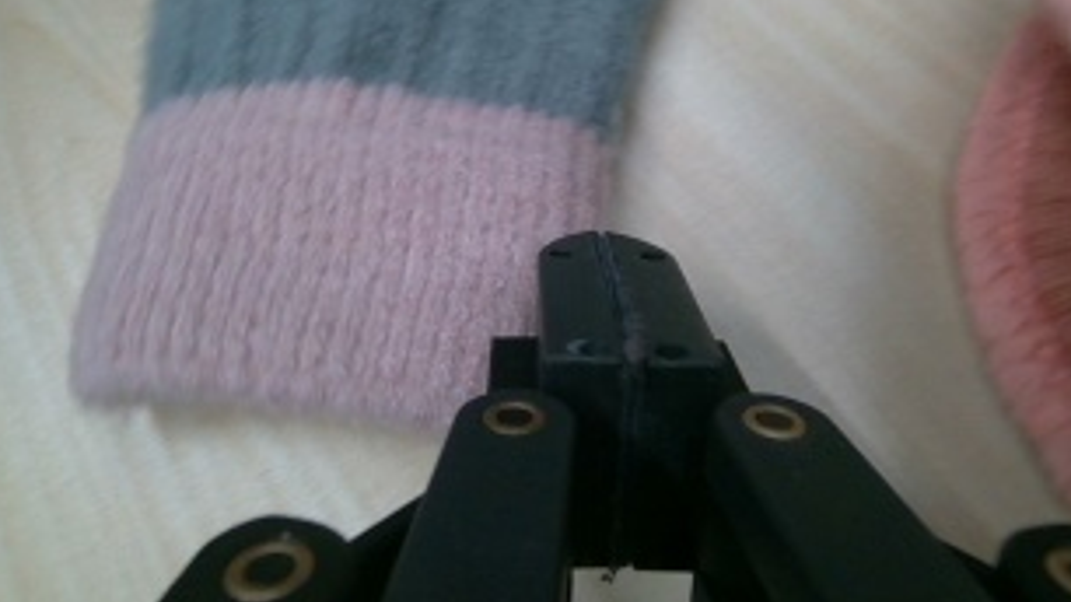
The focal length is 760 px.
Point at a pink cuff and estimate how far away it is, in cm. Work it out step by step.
Pixel: (344, 239)
Edge pixels: (329, 407), (353, 86)
Span in pixels = sqrt((353 - 329)^2 + (407 - 86)^2) = 322 px
True span: about 5.7 cm
Distance from the camera = focal length * true span / span in pixels = 760 * 5.7 / 322 = 13.5 cm
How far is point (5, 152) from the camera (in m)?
0.155
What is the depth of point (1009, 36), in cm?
13.1
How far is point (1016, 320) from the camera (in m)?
0.109
